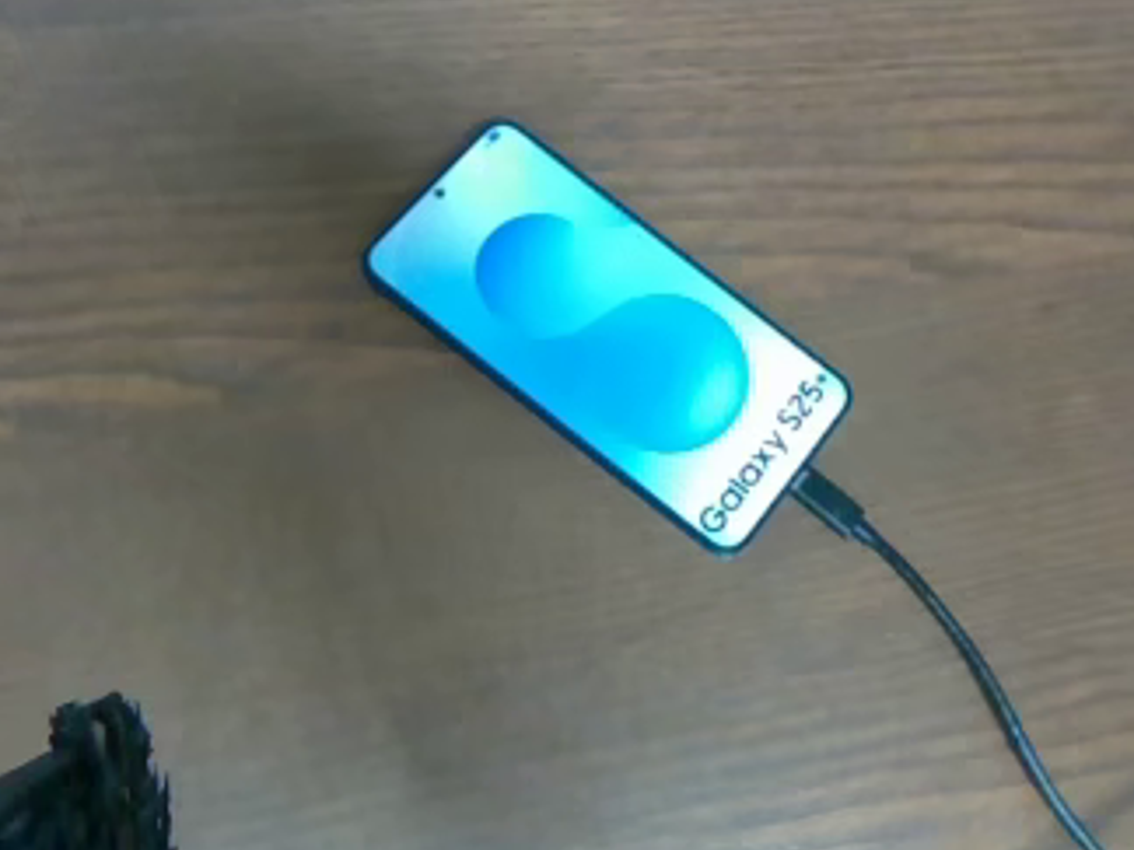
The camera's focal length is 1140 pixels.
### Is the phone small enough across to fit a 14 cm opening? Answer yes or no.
yes

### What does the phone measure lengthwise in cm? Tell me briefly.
Around 15.5 cm long.

